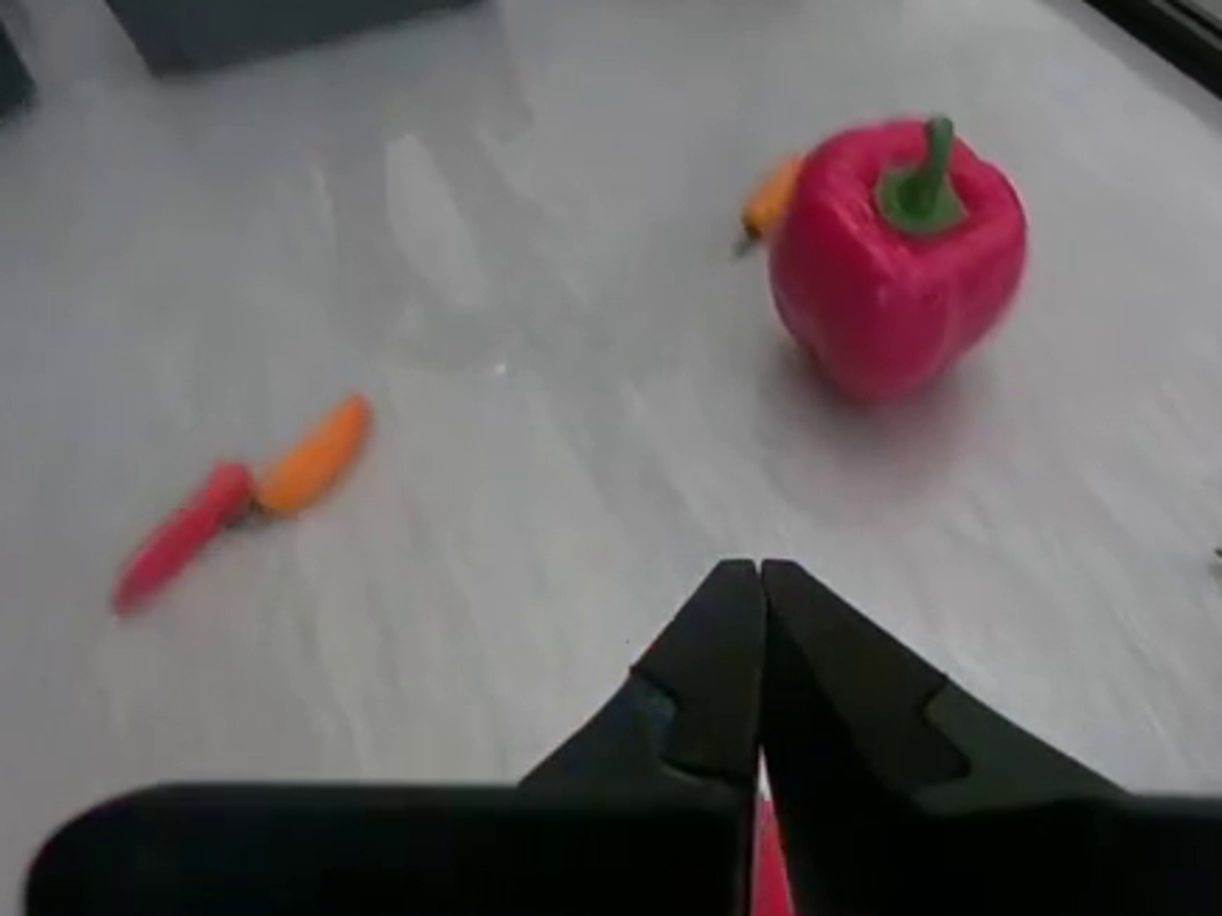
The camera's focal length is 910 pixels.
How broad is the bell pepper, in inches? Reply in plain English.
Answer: Side to side, the width of the bell pepper is about 3.2 inches.
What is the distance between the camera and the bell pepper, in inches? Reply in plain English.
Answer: The distance between the lens and the bell pepper is 10.4 inches.
